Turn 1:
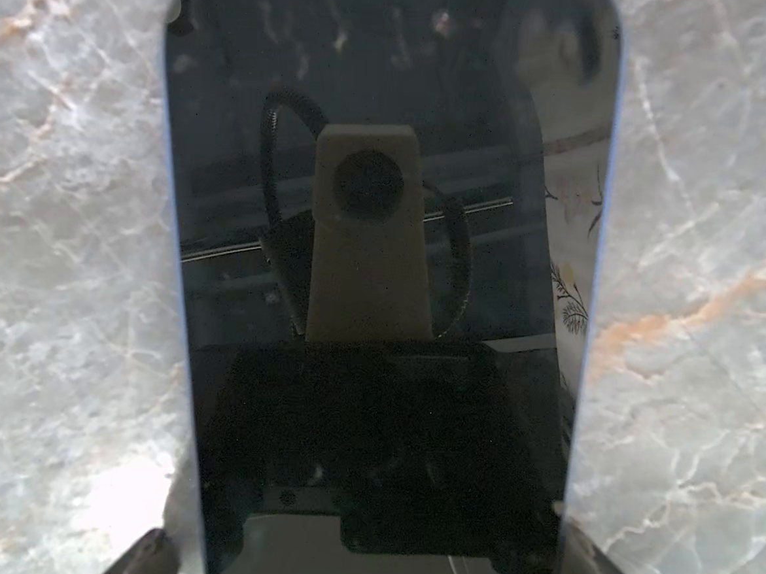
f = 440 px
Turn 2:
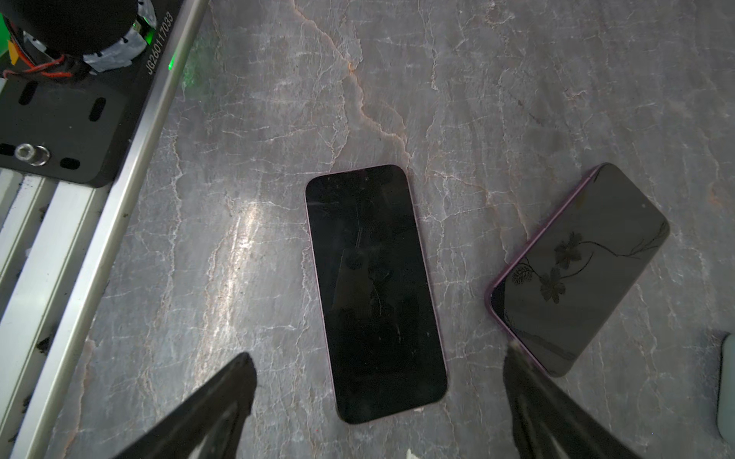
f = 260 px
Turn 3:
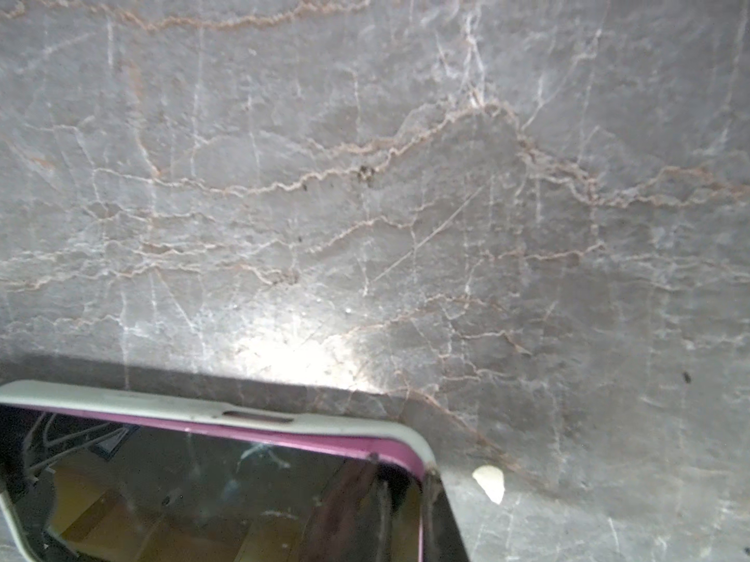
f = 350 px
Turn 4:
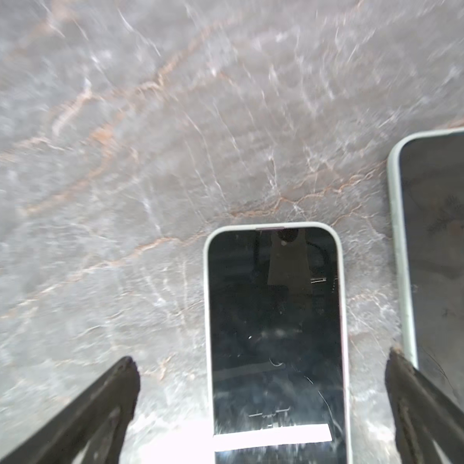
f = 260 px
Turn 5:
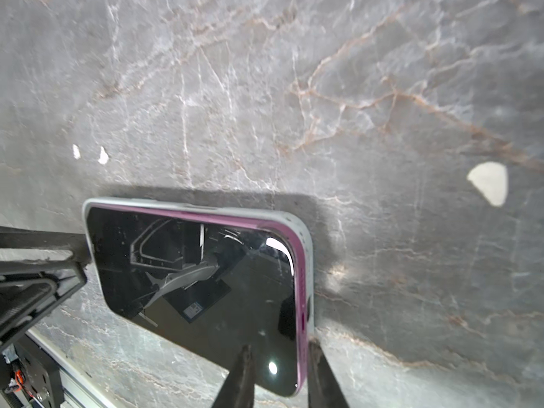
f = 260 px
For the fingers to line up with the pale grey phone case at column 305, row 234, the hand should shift 0.012 m to the right.
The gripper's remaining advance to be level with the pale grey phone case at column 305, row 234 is 0.027 m.
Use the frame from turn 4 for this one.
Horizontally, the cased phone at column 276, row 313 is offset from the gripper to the right.
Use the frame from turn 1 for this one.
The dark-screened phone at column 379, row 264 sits 0.059 m from the gripper's fingertips.
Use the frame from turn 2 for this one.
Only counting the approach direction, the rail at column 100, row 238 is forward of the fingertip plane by 0.078 m.
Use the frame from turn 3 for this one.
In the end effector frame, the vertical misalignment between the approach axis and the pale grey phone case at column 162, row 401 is 0.011 m up.
